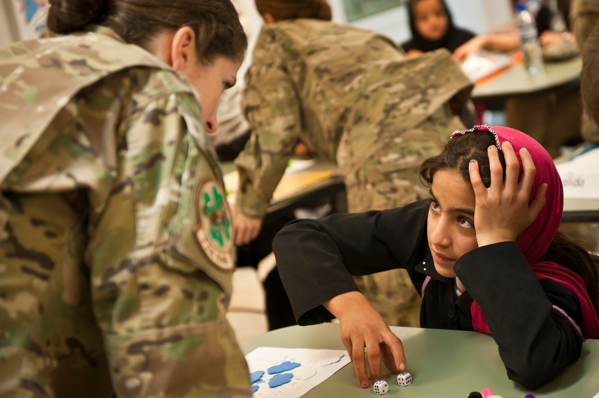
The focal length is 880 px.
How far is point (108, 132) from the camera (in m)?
0.914
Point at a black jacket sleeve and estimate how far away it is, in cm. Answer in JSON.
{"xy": [345, 254], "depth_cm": 136.1}
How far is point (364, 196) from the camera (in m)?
1.799
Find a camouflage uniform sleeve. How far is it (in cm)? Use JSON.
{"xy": [166, 264], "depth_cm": 90.0}
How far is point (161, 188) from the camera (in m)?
0.910
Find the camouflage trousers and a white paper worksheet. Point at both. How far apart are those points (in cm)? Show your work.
Camouflage trousers: pixel (391, 193), depth ≈ 175.7 cm
White paper worksheet: pixel (300, 374), depth ≈ 115.8 cm
Offset in the image plane ≈ 30.2 cm
Depth offset = 175.7 - 115.8 = 59.9 cm
Straight-line distance = √(offset in the image plane² + depth offset²) = √(30.2² + 59.9²) = 67.1 cm
